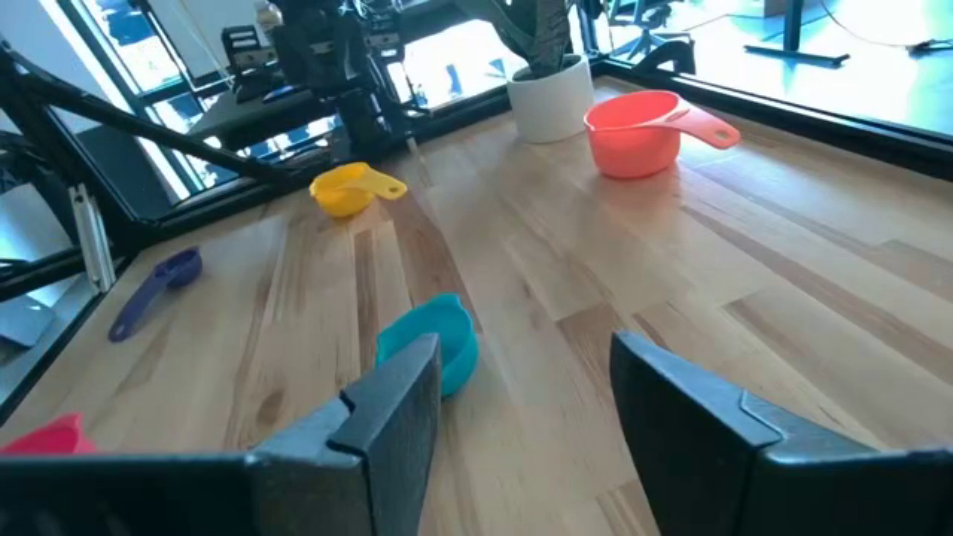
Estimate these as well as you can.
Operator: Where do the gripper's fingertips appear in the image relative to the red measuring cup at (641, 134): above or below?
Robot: below
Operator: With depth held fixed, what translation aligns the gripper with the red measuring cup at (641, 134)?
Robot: right by 118 mm, up by 21 mm
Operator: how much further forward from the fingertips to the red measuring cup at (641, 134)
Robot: approx. 324 mm
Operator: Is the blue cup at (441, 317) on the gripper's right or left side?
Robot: left
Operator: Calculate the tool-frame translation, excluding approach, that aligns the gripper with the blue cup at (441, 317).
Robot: left by 40 mm, down by 78 mm
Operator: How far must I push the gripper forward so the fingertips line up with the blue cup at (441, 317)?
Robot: approx. 178 mm
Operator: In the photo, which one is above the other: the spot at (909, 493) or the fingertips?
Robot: the fingertips
